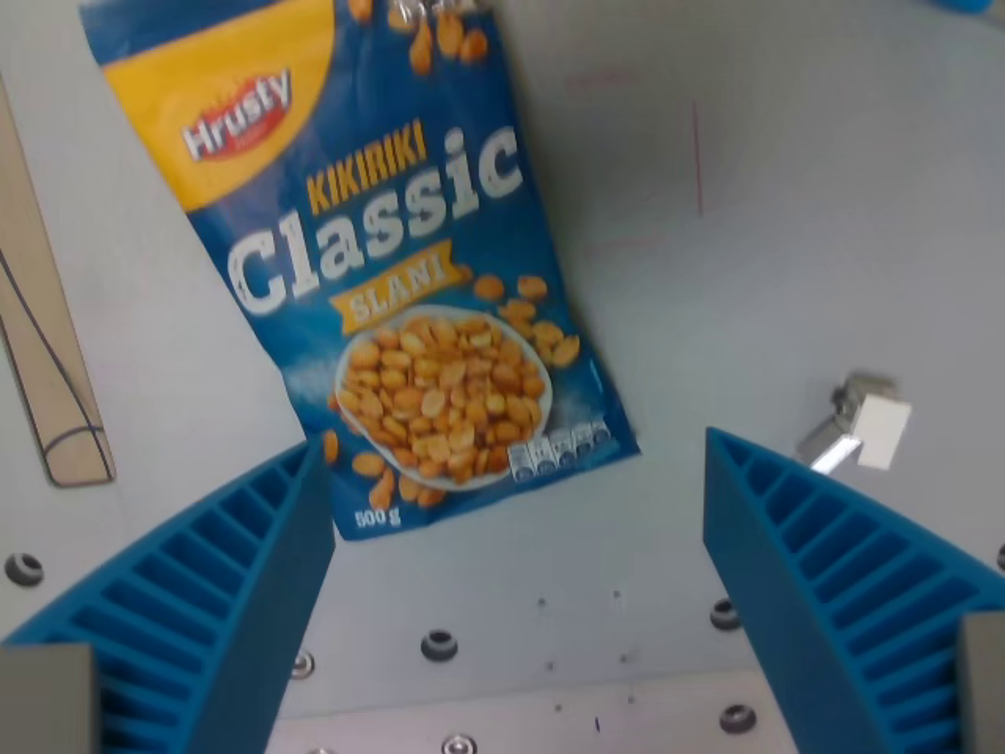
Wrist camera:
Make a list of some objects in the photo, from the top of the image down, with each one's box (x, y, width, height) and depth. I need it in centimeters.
blue peanut bag: [82, 0, 556, 540], 34.9 cm
wooden strip: [0, 80, 115, 407], 41.2 cm
metal white connector: [796, 374, 116, 100], 39.8 cm

